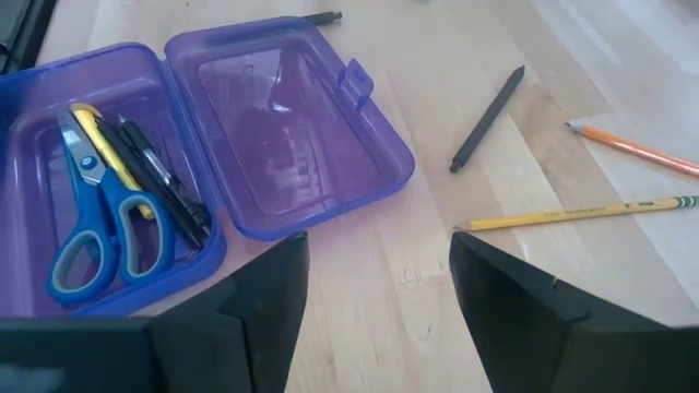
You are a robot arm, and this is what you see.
Which way sideways should the orange pencil located at x=632, y=150 move so that it sits halfway across the photo horizontally?
1: right
2: left
Answer: 2
If the robot picked up the orange pencil located at x=632, y=150, which way would it have to carry it in the image to reach the yellow pencil located at x=578, y=214, down or up?
1: up
2: down
Answer: 2
Hey, can you tell whether the yellow pencil located at x=578, y=214 is left or right of the gripper in this picture?
1: right
2: left
Answer: 1
Compared with the black pen located at x=490, y=114, is the yellow pencil located at x=578, y=214 down or up in the picture?
1: up
2: down
Answer: 2
To reach the orange pencil located at x=632, y=150, which way would the black pen located at x=490, y=114 need to slide across the image, right or left?
1: right
2: left
Answer: 1
